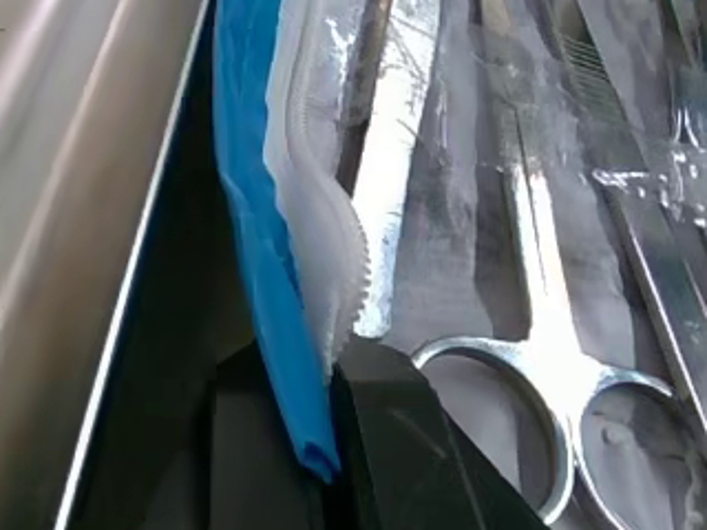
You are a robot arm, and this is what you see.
Input: depth check: pixel (449, 47) vs pixel (529, 520), which is farther
Answer in a sentence.
Output: Pixel (449, 47) lies farther out.
Input: depth check: pixel (184, 467) vs pixel (244, 5), which is farther
Answer in a sentence.
Output: Pixel (244, 5) lies farther out.
Input: depth check: pixel (520, 458) vs pixel (641, 162), which is farther
Answer in a sentence.
Output: Pixel (641, 162) lies farther out.
Input: What's the z-distance of pixel (385, 354) from the camera? A rough figure will do. Tell me briefly.
Output: About 8 centimetres.
